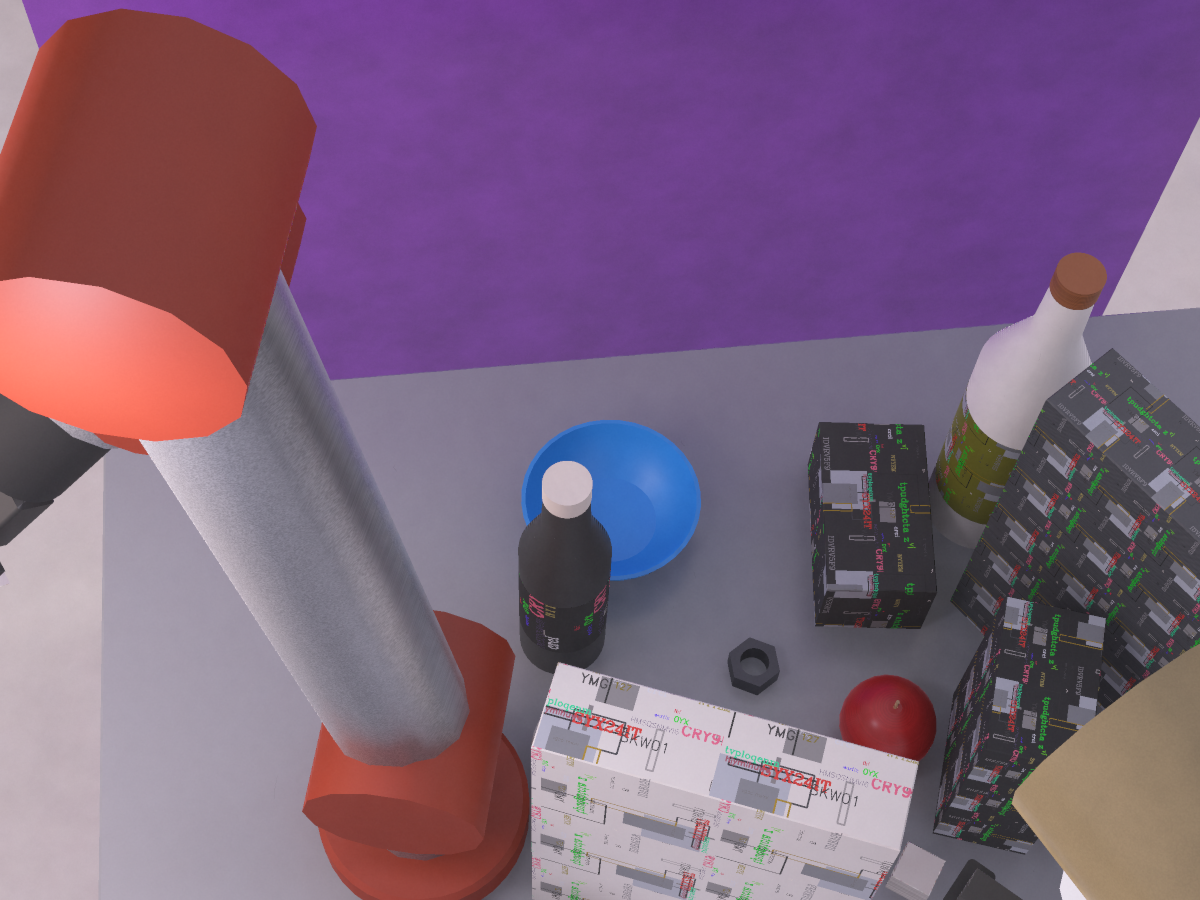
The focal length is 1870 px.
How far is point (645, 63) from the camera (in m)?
1.406
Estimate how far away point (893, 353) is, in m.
1.435
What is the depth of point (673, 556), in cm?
130.5
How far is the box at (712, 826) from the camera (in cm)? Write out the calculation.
Physical span ≈ 19.4 cm
Opposite edges: (531, 776), (886, 874)
Span in the image = sqrt((886 - 531)^2 + (874 - 776)^2) = 368 px
Depth = focal length * physical span / span in the image = 1870 * 19.4 / 368 = 98.6 cm
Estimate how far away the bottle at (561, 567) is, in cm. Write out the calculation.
Physical span ≈ 5.8 cm
Opposite edges: (518, 567), (610, 567)
Span in the image = 610 - 518 = 92 px
Depth = focal length * physical span / span in the image = 1870 * 5.8 / 92 = 117.9 cm
